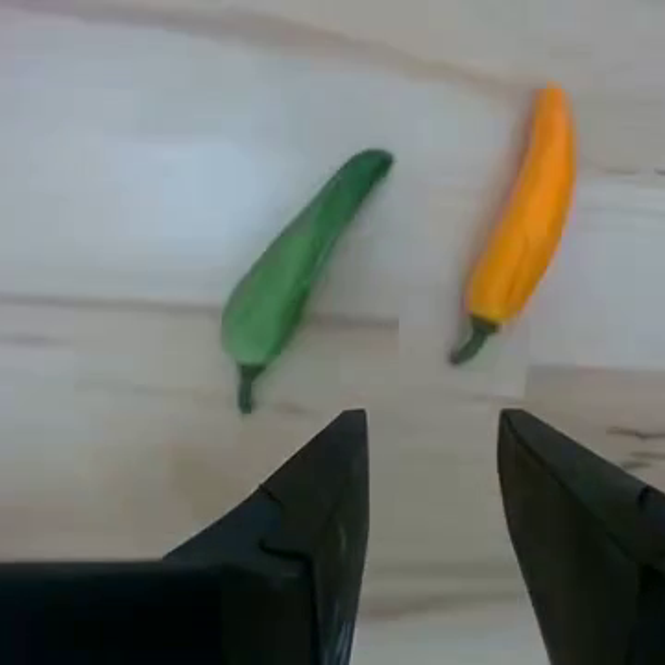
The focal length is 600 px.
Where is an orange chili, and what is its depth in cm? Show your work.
Location: (527, 213)
Opposite edges: (481, 345), (569, 110)
Size in pixels = sqrt((569 - 481)**2 + (345 - 110)**2) = 251 px
Real size ~ 5.7 cm
Distance from the camera = focal length * real size / size in pixels = 600 * 5.7 / 251 = 13.6 cm
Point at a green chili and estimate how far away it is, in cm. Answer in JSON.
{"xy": [287, 278], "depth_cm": 12.9}
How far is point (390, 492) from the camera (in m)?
0.145
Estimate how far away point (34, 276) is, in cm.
13.4
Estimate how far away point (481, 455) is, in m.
0.146
